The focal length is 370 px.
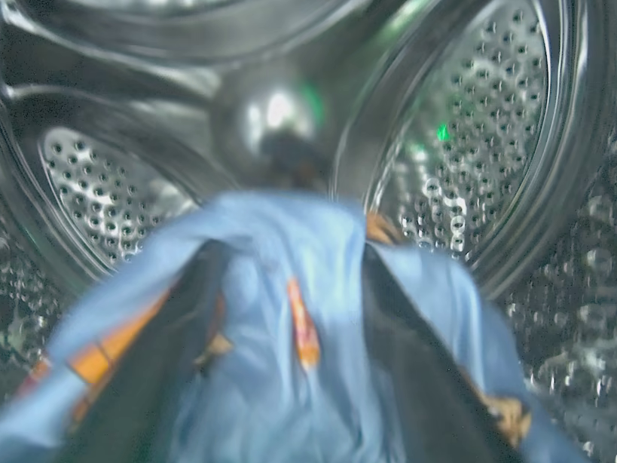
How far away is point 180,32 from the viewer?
28.1 cm

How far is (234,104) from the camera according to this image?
1.001ft

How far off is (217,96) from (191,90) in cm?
2.3

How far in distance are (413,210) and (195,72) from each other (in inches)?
8.90

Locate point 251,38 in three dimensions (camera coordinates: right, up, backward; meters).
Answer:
(-0.044, 0.152, -0.281)

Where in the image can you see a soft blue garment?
[270, 372]

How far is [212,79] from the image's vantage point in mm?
299

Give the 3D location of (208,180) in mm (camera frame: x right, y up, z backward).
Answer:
(-92, 47, -336)

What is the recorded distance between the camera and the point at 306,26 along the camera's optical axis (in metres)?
0.275

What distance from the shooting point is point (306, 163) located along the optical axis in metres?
0.319

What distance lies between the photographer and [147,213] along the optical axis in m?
0.348

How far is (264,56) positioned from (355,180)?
0.424 ft

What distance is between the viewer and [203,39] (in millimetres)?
283

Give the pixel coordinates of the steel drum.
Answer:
(474, 123)

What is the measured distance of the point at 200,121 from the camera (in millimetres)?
317

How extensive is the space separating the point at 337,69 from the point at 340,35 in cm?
2.5
